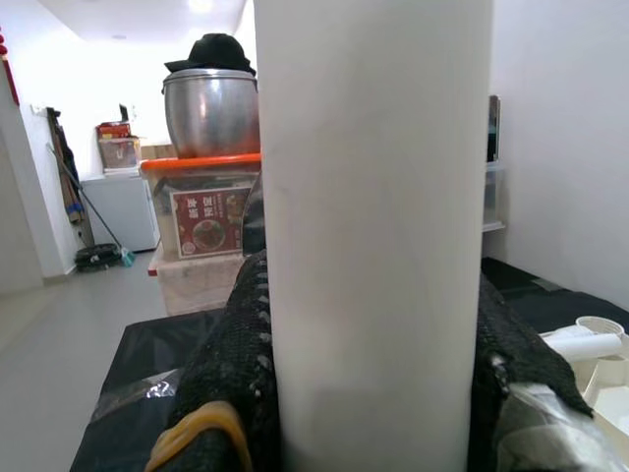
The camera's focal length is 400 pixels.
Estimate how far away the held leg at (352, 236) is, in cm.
6.0
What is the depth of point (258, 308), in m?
0.067
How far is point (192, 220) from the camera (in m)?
1.158
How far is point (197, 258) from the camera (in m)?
1.176
